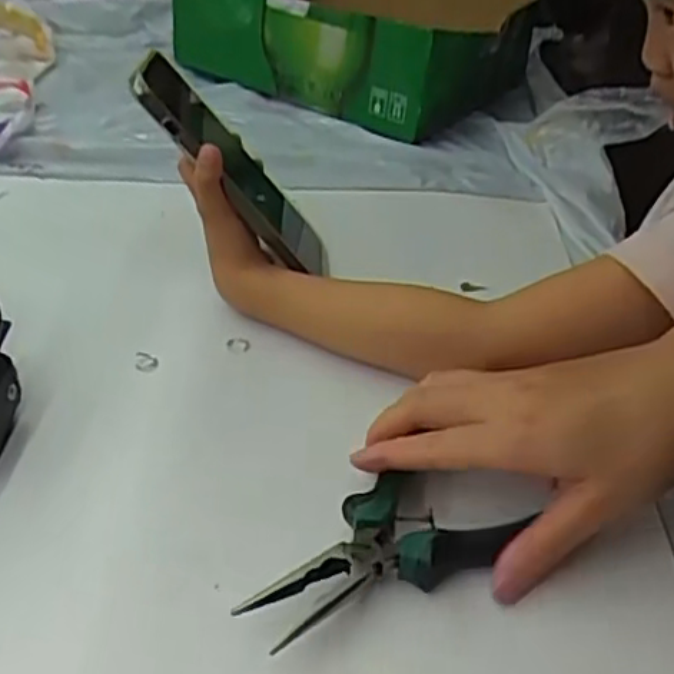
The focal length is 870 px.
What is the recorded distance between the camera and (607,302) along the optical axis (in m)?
0.443

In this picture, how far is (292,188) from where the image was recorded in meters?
0.681

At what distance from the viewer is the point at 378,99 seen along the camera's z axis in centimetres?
74.3

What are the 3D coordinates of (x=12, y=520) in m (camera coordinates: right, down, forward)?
(-0.148, 0.083, 0.398)

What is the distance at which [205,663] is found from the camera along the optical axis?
0.338 metres

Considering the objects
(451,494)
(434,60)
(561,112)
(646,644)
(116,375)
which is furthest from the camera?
(434,60)

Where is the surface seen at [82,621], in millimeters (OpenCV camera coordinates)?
(-105, 118, 359)

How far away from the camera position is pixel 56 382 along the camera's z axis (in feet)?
1.535

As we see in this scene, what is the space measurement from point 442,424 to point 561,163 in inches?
14.91

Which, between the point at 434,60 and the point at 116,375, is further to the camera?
the point at 434,60

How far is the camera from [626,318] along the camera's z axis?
0.442m

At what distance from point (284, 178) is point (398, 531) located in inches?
13.96

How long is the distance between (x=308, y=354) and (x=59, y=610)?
0.196 metres

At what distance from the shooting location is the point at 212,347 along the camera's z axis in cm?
50.2

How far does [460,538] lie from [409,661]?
57 mm

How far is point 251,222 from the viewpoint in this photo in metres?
0.512

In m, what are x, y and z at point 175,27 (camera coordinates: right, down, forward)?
(-0.157, -0.301, 0.857)

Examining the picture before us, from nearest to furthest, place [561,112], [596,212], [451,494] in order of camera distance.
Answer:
[451,494], [561,112], [596,212]

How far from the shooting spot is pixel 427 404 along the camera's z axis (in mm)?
398

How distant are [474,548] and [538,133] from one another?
0.994 ft

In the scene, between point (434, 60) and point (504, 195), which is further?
point (434, 60)

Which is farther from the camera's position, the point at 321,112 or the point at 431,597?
the point at 321,112

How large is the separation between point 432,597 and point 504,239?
15.48 inches
